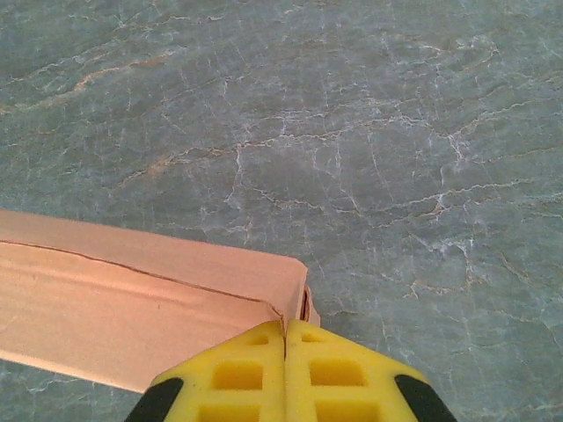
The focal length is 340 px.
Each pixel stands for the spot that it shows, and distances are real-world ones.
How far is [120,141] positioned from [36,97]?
99 mm

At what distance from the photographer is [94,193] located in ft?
0.83

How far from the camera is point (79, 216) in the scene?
9.73 inches

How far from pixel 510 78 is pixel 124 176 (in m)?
0.28

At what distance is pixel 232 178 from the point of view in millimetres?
241

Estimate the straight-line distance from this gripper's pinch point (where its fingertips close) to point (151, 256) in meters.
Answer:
0.05

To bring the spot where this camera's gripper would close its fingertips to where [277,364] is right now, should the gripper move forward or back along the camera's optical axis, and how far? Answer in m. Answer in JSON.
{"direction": "back", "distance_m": 0.025}

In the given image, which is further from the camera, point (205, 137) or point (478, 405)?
point (205, 137)

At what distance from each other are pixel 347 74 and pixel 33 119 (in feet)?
0.85

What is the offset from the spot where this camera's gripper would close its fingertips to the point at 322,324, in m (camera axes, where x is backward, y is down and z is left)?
(-0.110, 0.034, -0.022)

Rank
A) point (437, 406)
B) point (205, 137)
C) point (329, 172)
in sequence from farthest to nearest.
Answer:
point (205, 137) → point (329, 172) → point (437, 406)

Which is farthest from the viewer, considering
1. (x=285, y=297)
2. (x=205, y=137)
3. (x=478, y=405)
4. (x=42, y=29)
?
(x=42, y=29)

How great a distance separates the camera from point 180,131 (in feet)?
0.85

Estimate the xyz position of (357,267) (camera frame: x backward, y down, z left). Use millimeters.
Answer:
(-211, 36, -44)

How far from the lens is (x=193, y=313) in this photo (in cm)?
9.8

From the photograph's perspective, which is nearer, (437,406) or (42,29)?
(437,406)

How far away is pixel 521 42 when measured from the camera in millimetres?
246

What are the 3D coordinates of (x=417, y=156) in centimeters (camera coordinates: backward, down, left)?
(-22.8, -3.4, -8.8)

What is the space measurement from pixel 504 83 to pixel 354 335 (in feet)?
0.66

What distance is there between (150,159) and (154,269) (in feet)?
0.57

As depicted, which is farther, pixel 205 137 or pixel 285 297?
pixel 205 137

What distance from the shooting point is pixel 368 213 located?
0.724 feet

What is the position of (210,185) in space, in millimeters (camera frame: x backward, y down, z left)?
(-241, -16, 52)

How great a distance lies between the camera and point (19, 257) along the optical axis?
0.355 ft

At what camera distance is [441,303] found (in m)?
0.20

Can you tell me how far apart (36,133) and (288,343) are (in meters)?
0.30

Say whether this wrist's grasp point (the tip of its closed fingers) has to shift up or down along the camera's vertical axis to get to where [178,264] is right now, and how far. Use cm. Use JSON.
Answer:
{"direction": "up", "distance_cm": 1.9}
